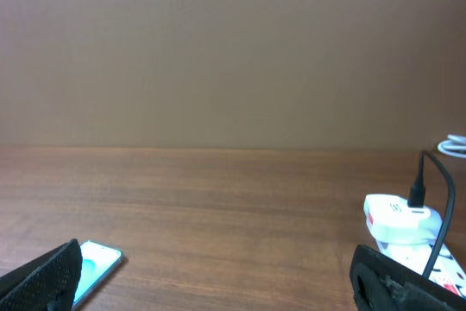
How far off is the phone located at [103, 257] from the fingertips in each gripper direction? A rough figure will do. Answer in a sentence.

Getting the fingertips onto the phone located at [103, 257] requires moving 142 millimeters left, 189 millimeters down and 188 millimeters forward.

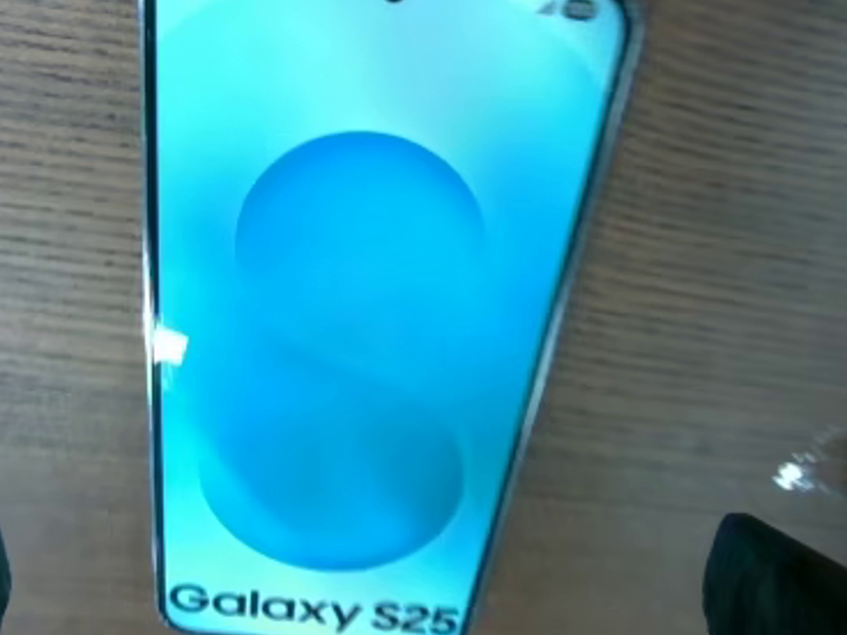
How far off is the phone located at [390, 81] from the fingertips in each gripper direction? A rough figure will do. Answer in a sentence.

Getting the fingertips onto the phone located at [390, 81] requires moving 4 millimeters right, 51 millimeters up and 40 millimeters forward.

